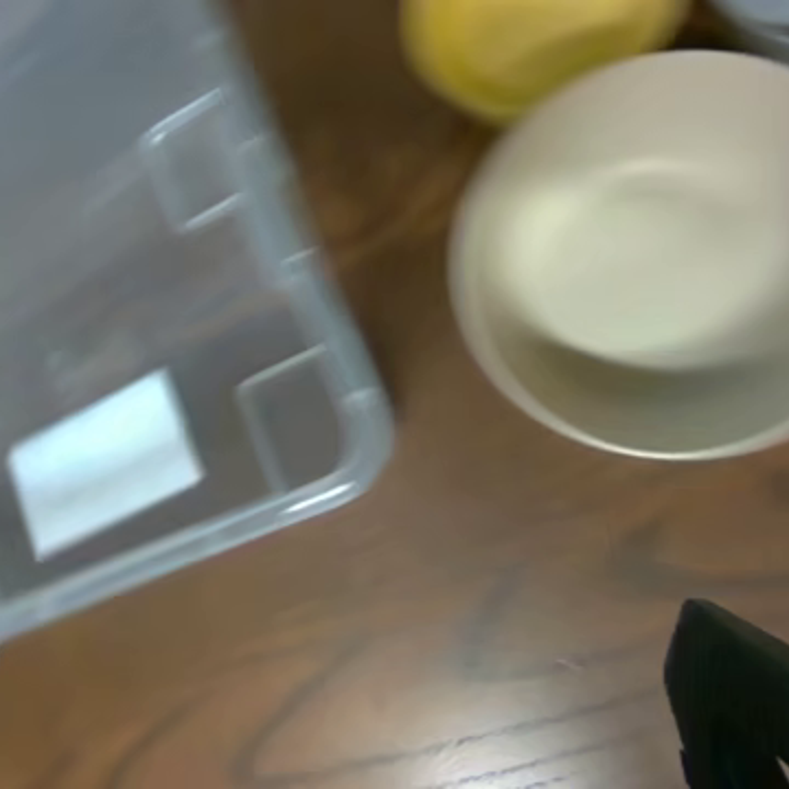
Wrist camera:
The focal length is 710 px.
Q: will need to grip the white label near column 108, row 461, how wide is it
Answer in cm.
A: 7.0 cm
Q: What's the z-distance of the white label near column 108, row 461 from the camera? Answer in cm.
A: 43.0 cm
